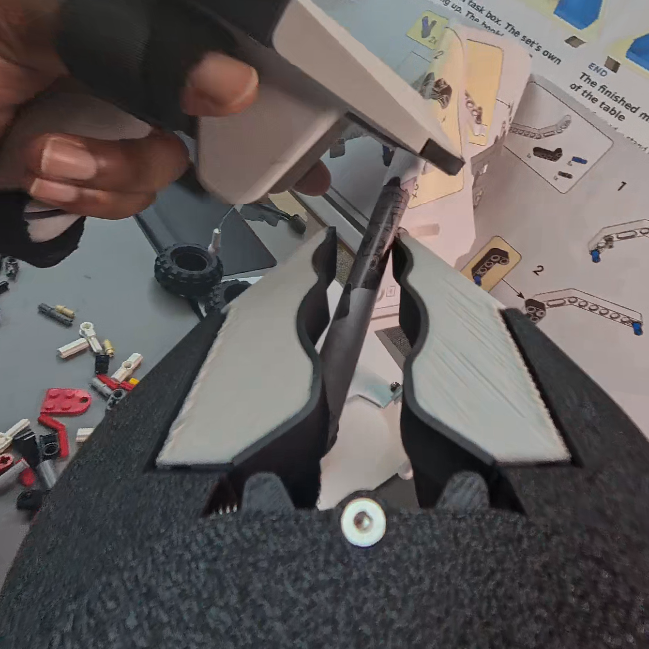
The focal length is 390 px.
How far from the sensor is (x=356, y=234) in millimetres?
225

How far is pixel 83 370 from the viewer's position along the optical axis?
0.291 m

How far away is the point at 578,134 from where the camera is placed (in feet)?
0.604

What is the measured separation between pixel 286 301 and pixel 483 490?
0.196 ft

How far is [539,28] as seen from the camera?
193 mm

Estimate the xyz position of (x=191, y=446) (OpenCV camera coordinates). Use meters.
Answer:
(-0.021, 0.019, 0.071)

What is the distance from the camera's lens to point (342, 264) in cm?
42.4

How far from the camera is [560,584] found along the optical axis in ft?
0.158

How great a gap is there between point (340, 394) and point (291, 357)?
39 mm

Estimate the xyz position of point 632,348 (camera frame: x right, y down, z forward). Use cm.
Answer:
(15.1, 1.1, 17.8)

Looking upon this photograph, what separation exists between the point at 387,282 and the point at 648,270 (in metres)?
0.134

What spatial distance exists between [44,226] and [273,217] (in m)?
0.366

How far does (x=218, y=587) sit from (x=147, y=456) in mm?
27

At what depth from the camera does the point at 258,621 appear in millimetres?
49

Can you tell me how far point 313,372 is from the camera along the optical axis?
8.1 cm

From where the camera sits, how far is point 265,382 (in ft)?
0.264

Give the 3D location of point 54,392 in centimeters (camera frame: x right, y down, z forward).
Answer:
(-16.4, 3.8, 27.0)

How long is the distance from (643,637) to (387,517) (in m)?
0.030
